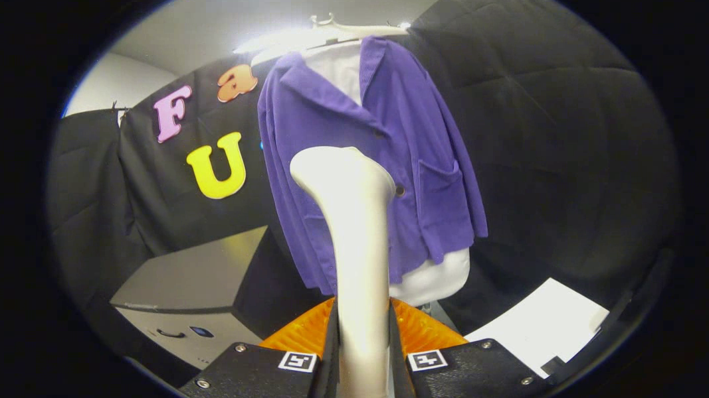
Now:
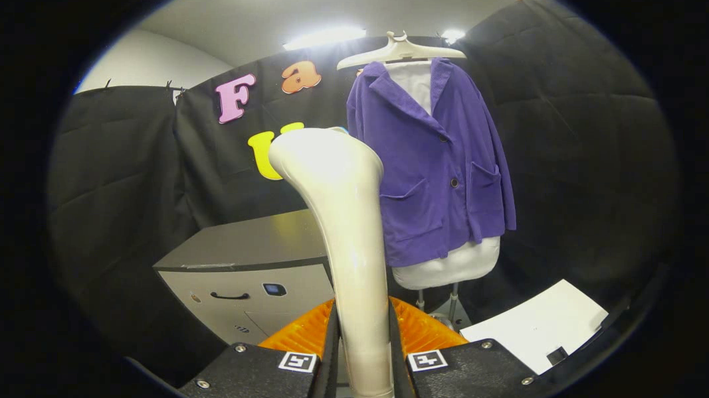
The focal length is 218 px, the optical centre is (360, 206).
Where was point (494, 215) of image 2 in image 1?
[457, 223]
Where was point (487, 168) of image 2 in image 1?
[441, 167]
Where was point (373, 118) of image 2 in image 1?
[287, 118]
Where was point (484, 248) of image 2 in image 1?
[449, 264]
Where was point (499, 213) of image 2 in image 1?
[464, 219]
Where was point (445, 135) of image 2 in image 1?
[380, 129]
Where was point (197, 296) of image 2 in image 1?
[151, 330]
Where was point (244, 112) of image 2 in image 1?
[181, 127]
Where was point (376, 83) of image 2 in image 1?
[288, 75]
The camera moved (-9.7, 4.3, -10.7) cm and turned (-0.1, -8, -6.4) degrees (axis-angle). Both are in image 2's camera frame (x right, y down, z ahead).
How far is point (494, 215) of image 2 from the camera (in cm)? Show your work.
Same point in image 1: (457, 223)
Lens distortion: too large to triangulate
Depth ~ 50.1 cm
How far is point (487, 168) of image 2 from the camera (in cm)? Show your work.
Same point in image 1: (441, 167)
Lens distortion: too large to triangulate
Depth ~ 47.8 cm
